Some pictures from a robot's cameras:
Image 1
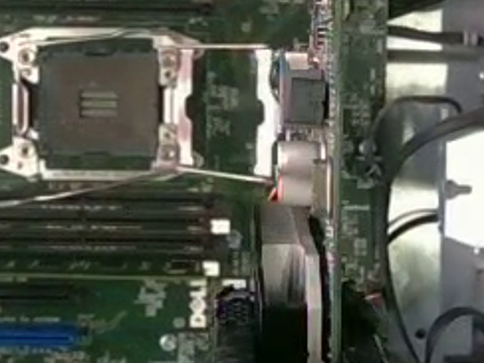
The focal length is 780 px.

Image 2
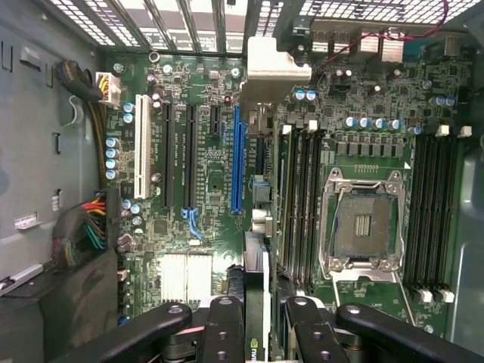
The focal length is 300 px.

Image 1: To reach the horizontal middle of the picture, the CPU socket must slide right.
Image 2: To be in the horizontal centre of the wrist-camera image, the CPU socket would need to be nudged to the left.
